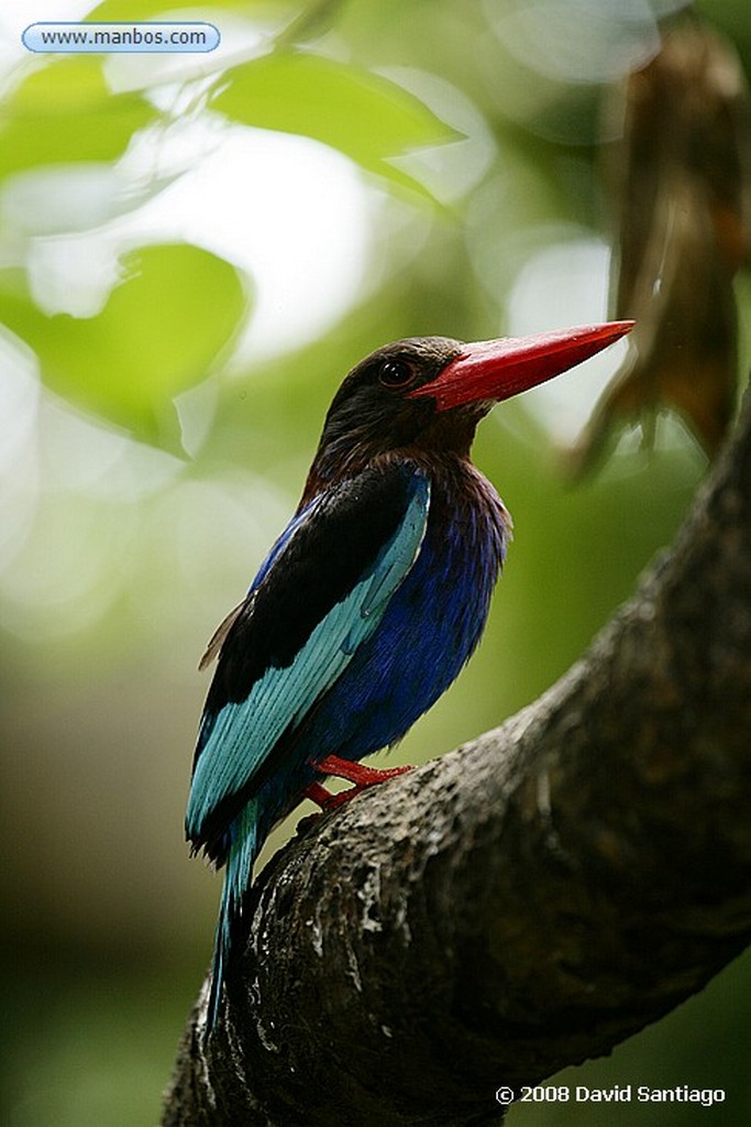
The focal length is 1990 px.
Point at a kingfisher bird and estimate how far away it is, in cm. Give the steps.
Location: (361, 598)
Edges: (208, 1031), (501, 338)
Apparent size = sqrt((501 - 208)^2 + (1031 - 338)^2) = 752 px
Real size ≈ 19.0 cm
Distance from the camera = focal length * real size / apparent size = 1990 * 19.0 / 752 = 50.3 cm
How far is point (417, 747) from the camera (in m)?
0.61
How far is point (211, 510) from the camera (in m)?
0.63
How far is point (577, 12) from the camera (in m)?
0.61
